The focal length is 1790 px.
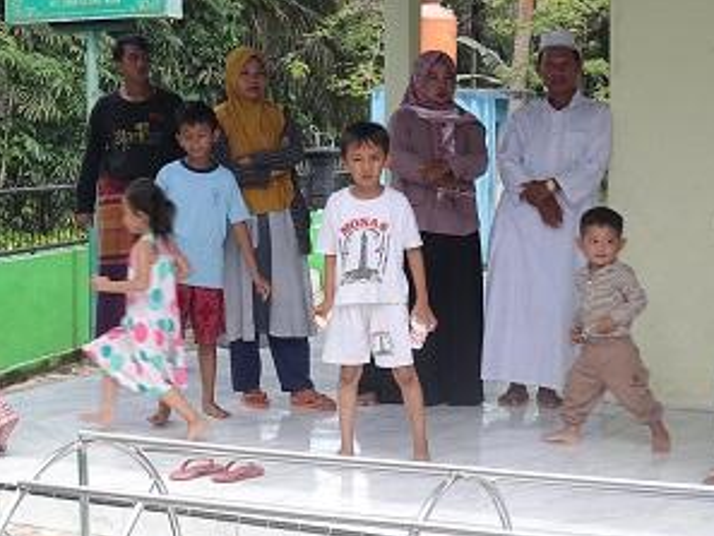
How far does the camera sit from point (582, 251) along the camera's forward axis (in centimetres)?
726

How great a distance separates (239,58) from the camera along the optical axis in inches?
322

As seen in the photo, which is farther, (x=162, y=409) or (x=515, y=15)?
(x=515, y=15)

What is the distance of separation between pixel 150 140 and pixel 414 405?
2.33 metres

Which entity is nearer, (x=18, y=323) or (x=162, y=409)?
(x=162, y=409)

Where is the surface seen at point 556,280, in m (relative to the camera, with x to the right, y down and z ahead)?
(0.87, 0.05, 7.89)

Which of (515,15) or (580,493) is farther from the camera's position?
(515,15)

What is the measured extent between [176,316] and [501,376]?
5.29 ft

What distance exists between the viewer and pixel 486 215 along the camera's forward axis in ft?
54.4

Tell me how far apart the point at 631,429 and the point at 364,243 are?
1.65 metres

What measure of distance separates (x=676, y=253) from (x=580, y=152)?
24.5 inches

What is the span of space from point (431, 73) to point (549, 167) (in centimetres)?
67

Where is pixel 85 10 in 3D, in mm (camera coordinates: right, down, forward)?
(-1539, -1458, 10121)

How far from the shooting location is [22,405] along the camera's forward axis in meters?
8.55

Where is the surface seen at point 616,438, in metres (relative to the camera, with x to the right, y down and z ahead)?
(1.06, 0.70, 7.42)

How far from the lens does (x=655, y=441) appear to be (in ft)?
23.2

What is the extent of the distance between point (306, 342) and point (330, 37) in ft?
52.6

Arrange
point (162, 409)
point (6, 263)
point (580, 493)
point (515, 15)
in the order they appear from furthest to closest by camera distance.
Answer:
point (515, 15)
point (6, 263)
point (162, 409)
point (580, 493)

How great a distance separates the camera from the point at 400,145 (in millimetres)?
7892

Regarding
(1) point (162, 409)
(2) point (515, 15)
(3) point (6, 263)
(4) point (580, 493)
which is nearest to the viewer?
(4) point (580, 493)

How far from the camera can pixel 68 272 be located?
11448 mm

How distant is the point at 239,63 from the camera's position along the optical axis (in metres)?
8.17

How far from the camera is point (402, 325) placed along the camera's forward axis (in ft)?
22.0
